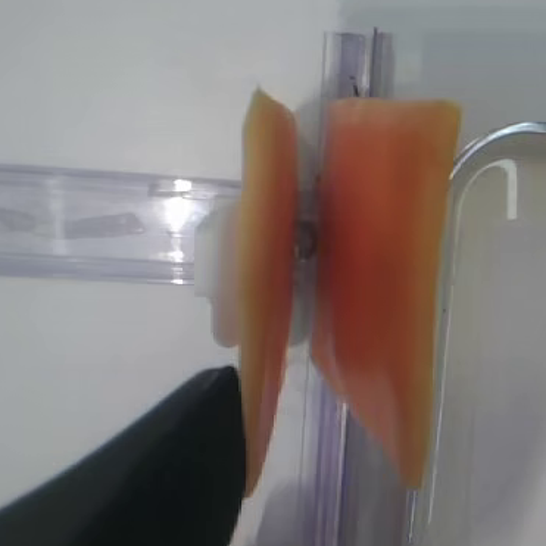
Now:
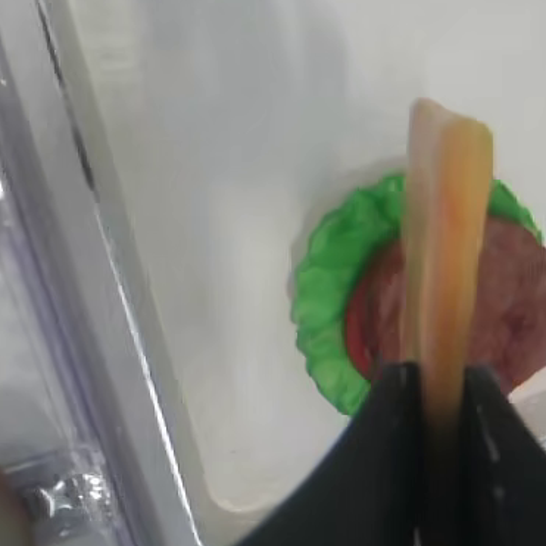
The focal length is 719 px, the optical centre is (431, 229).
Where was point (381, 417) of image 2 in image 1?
on the gripper
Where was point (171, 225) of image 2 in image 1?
out of view
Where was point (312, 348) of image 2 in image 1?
out of view
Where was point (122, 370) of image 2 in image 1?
out of view
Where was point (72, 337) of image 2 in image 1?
out of view
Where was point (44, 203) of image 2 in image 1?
out of view
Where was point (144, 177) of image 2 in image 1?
out of view
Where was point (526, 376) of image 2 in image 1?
out of view
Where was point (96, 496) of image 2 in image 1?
out of view
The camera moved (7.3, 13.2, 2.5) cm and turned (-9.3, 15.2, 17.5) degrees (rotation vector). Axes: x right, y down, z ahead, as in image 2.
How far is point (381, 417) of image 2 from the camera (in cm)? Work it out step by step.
In image 1: it moves with the camera, so can't triangulate
Depth ≈ 9.7 cm
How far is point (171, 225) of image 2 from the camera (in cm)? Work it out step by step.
In image 1: out of view, so can't triangulate
Depth ≈ 27.6 cm
